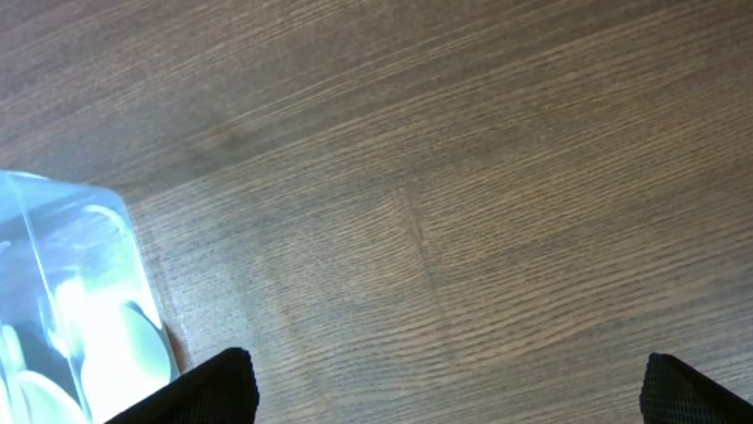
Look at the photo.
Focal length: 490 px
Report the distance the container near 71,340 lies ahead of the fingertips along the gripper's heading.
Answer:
Looks like 14.4 centimeters.
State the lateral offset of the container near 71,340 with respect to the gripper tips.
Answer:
21.7 centimeters to the left, more or less.
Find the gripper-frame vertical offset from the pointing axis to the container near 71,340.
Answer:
Move 11.9 centimeters down.
